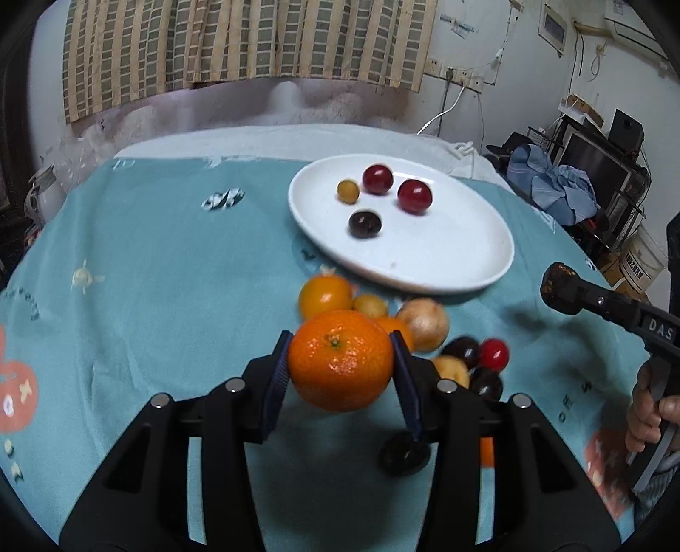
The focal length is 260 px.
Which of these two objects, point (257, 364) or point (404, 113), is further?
point (404, 113)

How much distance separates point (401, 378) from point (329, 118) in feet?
3.458

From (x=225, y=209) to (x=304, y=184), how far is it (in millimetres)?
92

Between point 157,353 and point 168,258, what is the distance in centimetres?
9.7

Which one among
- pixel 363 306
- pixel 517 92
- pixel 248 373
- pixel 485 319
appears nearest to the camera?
pixel 248 373

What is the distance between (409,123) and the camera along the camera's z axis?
3.232 feet

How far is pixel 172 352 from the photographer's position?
14.8 centimetres

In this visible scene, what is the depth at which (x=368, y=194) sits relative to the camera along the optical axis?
319 mm

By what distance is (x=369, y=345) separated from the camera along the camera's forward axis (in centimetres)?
9.6

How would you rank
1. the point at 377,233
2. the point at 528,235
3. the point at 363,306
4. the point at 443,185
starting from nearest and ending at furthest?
1. the point at 363,306
2. the point at 377,233
3. the point at 528,235
4. the point at 443,185

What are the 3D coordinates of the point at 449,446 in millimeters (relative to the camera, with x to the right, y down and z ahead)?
(27, 43, 49)

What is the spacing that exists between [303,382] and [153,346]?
13.1 centimetres

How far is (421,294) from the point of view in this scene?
215 mm

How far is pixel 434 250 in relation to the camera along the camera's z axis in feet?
0.845

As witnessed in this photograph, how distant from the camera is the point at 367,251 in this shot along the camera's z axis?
241 mm

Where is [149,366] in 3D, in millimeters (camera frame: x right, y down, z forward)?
(-131, 67, 135)

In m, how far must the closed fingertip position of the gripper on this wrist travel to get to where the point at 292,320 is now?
0.063

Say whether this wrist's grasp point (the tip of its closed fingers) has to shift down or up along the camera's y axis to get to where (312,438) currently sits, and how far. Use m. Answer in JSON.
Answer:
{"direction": "down", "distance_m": 0.063}

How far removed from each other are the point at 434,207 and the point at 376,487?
311mm

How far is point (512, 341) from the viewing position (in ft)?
0.611

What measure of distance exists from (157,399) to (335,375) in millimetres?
63

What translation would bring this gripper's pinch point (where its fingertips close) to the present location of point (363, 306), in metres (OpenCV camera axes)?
(0.017, -0.009, 0.048)

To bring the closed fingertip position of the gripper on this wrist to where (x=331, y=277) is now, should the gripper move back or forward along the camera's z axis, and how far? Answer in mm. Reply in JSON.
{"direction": "forward", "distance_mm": 46}

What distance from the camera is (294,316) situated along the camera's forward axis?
18.6 cm

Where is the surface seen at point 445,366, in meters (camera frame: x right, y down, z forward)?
(0.063, 0.057, 0.138)

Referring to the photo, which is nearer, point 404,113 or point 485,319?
point 485,319
